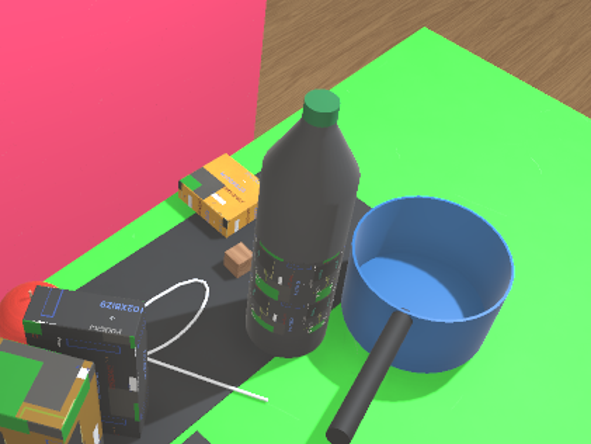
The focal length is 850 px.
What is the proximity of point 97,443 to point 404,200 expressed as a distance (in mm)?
409

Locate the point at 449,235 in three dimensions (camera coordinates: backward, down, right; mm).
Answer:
(-970, 15, 175)

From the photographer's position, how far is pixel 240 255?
3.117ft

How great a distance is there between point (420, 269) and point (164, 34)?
0.651 metres

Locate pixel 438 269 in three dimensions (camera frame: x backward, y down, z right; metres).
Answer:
(-0.993, 0.055, 0.166)

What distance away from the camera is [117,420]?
79.5 cm

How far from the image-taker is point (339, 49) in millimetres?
2728

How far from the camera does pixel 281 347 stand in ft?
2.891

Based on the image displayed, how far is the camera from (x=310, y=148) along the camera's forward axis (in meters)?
0.707

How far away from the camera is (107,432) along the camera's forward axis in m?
0.813

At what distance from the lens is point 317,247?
76.7cm

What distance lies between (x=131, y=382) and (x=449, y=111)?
0.652 meters

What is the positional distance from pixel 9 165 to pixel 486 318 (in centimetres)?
78.0

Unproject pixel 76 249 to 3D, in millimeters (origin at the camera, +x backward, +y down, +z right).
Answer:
(-1542, 49, -396)

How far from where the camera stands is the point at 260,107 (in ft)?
8.190

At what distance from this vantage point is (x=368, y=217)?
3.010 ft
